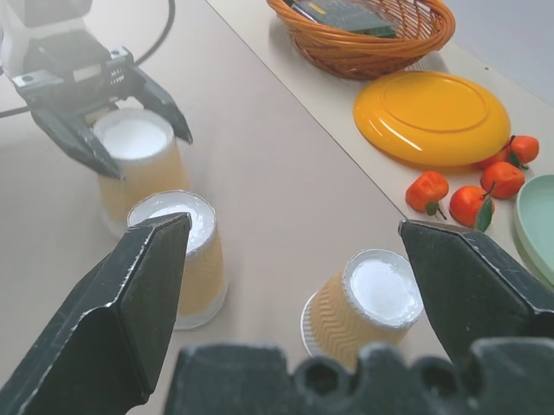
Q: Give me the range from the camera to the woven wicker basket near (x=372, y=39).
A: 42.9 cm from the camera.
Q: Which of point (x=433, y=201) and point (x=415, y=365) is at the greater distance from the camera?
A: Point (x=433, y=201) sits farther back.
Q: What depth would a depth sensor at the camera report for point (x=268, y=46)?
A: Somewhere near 55.0 cm.
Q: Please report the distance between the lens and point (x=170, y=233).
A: It's roughly 8.5 cm from the lens.
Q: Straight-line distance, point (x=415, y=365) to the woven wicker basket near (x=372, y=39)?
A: They're about 45.9 cm apart.
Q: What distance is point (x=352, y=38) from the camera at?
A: Looks like 42.8 cm.
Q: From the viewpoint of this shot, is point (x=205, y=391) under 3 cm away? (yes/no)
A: No.
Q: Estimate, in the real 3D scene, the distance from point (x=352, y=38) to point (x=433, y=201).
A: About 23.2 cm, straight-line.
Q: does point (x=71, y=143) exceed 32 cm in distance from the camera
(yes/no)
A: No.
